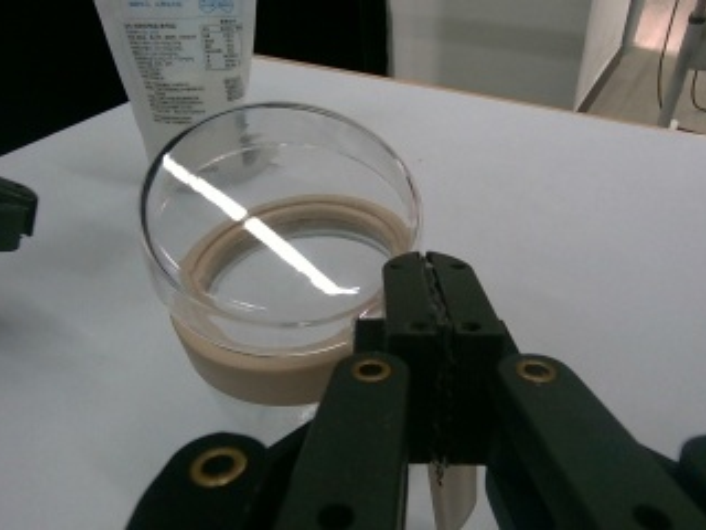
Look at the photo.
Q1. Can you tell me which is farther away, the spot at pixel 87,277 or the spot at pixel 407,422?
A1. spot at pixel 87,277

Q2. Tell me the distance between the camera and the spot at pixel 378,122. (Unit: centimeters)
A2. 43.3

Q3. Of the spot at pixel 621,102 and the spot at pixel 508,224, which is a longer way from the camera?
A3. spot at pixel 621,102

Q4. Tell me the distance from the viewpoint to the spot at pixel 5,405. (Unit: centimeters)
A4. 24.4

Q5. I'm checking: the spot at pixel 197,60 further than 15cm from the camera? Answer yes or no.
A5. Yes

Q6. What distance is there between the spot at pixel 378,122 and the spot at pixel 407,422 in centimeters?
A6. 40.1

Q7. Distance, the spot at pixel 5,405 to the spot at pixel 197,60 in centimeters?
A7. 22.6

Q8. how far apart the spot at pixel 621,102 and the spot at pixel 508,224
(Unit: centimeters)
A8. 188.7

